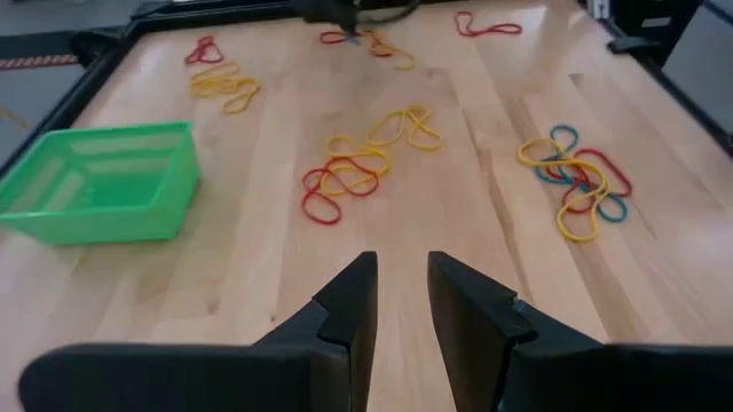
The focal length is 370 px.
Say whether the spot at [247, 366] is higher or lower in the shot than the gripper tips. Lower.
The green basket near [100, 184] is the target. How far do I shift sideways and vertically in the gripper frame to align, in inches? 11.6 inches to the left / 2.1 inches down.
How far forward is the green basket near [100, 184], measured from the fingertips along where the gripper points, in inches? 10.9 inches.
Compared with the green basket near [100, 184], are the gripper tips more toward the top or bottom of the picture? Bottom.
